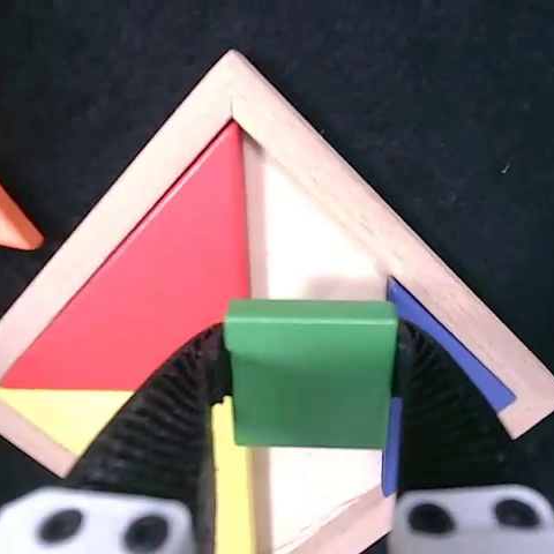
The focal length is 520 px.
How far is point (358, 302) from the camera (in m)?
0.119
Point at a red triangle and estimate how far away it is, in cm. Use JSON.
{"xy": [158, 300], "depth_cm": 13.2}
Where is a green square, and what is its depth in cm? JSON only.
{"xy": [308, 374], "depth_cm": 11.9}
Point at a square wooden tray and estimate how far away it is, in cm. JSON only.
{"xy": [342, 186], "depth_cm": 12.8}
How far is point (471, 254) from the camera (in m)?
0.138
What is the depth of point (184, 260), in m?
0.129
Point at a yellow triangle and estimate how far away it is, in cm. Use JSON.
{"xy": [59, 417], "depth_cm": 14.7}
